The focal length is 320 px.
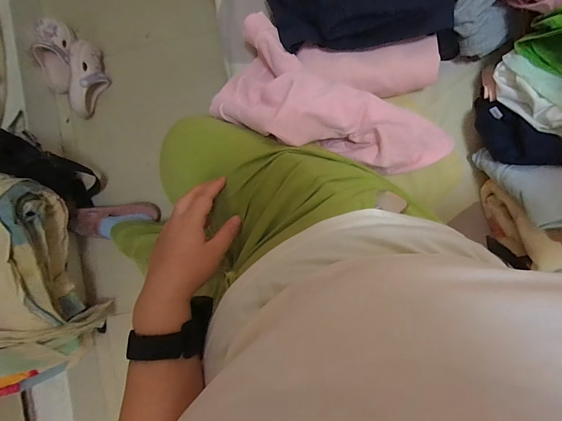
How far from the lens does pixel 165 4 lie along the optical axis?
101.0 cm

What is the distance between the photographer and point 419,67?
18.40 inches

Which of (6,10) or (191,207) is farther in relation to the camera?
(6,10)

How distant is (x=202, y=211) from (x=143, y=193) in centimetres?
78.4

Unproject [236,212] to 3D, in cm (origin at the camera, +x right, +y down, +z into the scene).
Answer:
(-5.4, 0.2, 39.3)

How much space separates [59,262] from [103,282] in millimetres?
231

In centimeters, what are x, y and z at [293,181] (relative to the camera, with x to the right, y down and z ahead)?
(1.5, -3.4, 37.2)

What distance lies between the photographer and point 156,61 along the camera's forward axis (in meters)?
1.007

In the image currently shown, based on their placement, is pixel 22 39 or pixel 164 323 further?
pixel 22 39

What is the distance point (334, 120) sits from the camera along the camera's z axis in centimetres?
41.6

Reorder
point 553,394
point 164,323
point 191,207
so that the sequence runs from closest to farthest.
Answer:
point 553,394, point 164,323, point 191,207

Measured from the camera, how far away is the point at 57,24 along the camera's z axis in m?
0.947

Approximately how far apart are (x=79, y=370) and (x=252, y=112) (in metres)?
0.854

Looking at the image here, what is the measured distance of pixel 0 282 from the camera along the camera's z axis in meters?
0.659

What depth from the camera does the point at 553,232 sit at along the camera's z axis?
0.415 meters

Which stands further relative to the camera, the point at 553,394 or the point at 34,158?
the point at 34,158

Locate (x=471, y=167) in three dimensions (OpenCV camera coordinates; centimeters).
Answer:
(32.0, -7.3, 51.9)

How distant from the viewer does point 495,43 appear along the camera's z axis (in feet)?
1.528

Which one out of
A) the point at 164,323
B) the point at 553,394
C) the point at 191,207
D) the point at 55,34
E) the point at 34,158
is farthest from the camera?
the point at 55,34

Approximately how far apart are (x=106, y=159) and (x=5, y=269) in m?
0.420

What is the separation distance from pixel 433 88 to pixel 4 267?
0.883m

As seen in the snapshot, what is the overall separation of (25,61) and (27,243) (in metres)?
0.530

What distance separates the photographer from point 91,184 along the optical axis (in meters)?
0.950
